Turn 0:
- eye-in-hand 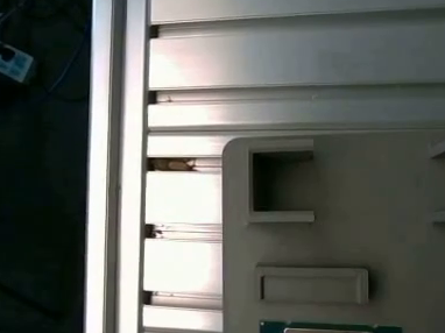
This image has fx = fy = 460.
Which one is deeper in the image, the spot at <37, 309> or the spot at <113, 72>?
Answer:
the spot at <37, 309>
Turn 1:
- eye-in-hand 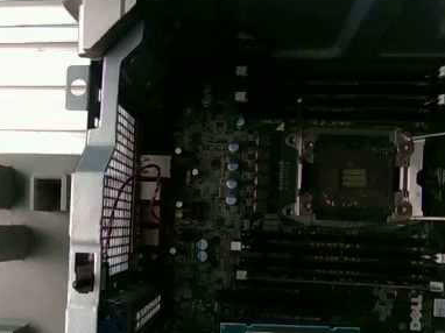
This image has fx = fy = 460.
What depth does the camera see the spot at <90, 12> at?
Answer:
9.3 in
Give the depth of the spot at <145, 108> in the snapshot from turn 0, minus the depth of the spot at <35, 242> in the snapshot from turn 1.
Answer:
-4.2 in
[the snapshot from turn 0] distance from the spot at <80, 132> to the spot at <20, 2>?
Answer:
14.9 in
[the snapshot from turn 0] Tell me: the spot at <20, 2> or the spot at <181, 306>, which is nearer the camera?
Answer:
the spot at <181, 306>
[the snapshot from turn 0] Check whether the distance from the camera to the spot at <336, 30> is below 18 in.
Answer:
yes
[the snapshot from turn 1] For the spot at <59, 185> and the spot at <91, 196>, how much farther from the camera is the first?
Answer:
5.6 in
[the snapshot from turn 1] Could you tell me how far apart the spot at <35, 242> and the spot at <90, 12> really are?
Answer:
8.6 in
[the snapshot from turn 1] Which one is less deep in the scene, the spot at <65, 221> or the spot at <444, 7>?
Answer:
the spot at <444, 7>
